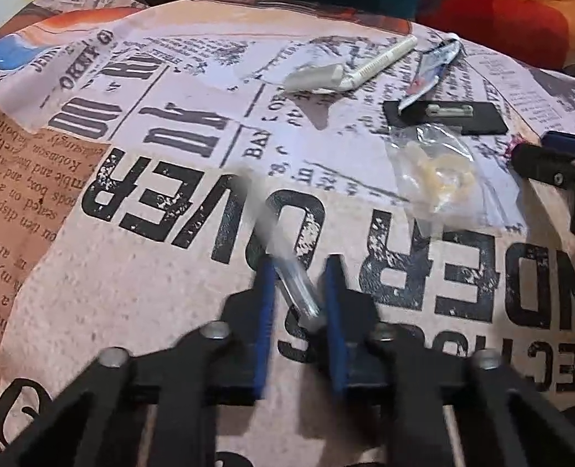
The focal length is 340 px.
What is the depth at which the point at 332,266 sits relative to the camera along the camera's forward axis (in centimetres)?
12.2

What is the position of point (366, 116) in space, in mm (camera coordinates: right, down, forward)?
(42, -62, 169)

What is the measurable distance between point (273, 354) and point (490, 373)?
7.4 cm

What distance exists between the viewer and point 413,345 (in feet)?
0.26

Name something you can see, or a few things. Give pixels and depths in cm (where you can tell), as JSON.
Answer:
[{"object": "clear plastic tube", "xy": [285, 251]}, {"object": "white razor", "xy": [371, 68], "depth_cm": 18.0}]

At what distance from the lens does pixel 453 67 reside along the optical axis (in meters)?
0.19

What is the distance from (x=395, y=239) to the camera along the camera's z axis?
0.446 feet

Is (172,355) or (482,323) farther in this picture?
(482,323)

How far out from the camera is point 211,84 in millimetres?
190

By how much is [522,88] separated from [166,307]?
0.837ft

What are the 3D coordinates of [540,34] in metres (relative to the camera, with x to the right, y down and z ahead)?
(0.260, -0.191, 0.229)

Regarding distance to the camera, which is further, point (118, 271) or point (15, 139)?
point (15, 139)

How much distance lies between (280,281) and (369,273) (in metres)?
0.03

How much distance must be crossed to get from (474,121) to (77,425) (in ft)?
0.69

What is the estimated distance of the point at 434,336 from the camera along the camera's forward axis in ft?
0.38

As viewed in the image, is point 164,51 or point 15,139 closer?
point 15,139

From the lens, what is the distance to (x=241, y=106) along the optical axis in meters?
0.18

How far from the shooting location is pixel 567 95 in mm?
181
